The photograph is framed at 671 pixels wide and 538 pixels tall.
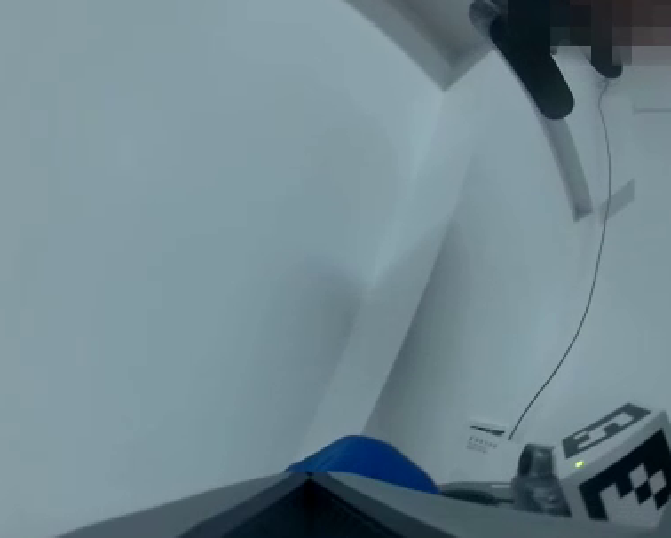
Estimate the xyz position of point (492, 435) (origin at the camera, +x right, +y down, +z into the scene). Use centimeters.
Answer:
(42.1, 40.3, 55.7)

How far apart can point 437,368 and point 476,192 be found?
0.332m

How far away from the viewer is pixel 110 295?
0.906 feet

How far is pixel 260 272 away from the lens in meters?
0.385

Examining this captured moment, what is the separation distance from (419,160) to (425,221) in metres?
0.156

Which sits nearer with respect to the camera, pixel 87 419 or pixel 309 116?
pixel 87 419

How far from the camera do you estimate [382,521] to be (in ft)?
0.164

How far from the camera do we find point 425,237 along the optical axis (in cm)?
44.2

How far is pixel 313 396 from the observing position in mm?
443

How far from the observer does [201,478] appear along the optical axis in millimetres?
325

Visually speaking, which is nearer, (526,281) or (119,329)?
(119,329)

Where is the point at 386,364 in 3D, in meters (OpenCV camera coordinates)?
(0.078, 0.141, 0.383)

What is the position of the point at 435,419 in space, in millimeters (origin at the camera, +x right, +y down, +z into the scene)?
(217, 302, 484)

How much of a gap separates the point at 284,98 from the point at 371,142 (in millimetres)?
165

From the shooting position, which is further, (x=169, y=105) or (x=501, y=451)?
(x=501, y=451)

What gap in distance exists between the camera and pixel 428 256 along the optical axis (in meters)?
0.417

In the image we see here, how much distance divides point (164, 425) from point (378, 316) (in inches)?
15.20

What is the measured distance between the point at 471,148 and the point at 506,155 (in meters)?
0.140

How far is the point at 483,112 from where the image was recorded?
468 millimetres

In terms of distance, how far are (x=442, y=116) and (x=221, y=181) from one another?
0.468m

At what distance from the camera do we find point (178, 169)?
0.322 meters
